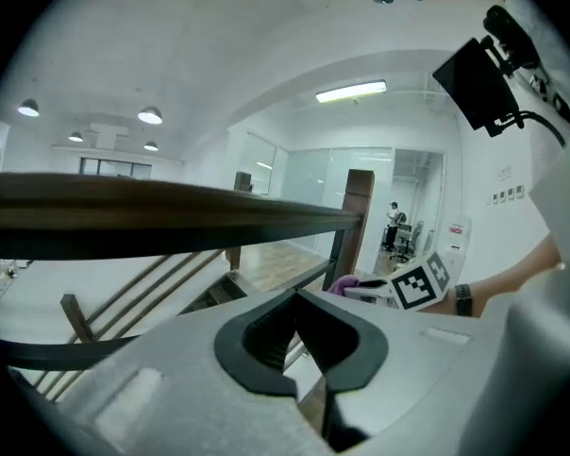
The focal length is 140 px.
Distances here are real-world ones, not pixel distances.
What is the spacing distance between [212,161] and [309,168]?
2211 mm

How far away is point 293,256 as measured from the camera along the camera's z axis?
2760 millimetres

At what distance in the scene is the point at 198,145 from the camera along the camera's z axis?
315.2 centimetres

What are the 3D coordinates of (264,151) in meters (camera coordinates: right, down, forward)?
(-0.498, -1.819, 3.117)

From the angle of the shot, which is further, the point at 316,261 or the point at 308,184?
the point at 308,184

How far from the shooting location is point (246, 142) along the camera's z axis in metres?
2.717

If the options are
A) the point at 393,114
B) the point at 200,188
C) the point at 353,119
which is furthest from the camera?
the point at 353,119

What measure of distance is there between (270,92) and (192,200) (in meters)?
1.726

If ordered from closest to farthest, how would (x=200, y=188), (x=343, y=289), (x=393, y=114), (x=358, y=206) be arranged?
(x=200, y=188) → (x=343, y=289) → (x=358, y=206) → (x=393, y=114)

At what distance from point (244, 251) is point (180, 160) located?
5.602 meters

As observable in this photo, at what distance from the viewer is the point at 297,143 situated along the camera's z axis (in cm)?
328.4

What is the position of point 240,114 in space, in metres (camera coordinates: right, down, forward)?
(-0.662, -1.612, 1.658)

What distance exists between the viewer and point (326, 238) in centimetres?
291.6

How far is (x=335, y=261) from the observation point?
610 millimetres

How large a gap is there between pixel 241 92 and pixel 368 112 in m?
2.387

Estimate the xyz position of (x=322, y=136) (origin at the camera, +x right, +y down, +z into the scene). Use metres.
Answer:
(0.836, -2.086, 2.814)

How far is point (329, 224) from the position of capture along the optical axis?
0.447 meters

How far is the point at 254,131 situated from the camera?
106.02 inches

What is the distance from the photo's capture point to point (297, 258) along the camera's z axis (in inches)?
106.75

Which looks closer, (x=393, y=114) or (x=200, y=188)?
(x=200, y=188)

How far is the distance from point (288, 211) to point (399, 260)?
419.6 centimetres

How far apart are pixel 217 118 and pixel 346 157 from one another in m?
2.558

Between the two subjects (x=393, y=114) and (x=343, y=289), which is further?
(x=393, y=114)
